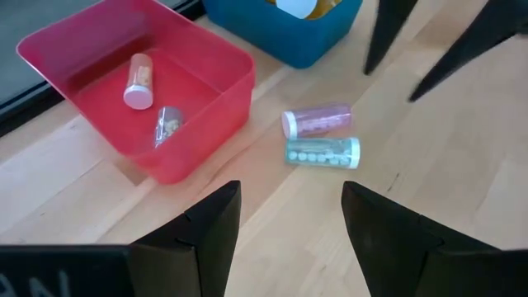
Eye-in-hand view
The hand is nearer to either the teal bottle located at (322, 153) or the red bin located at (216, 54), and that one is the teal bottle.
Measured sideways from the fingers, the position of the pink bottle located at (317, 121) is 4 centimetres right.
From the end effector fingertips to the orange bottle located at (138, 81) it is 23 centimetres.
Looking down the gripper's axis, the fingertips are behind the pink bottle located at (317, 121) by 15 centimetres.
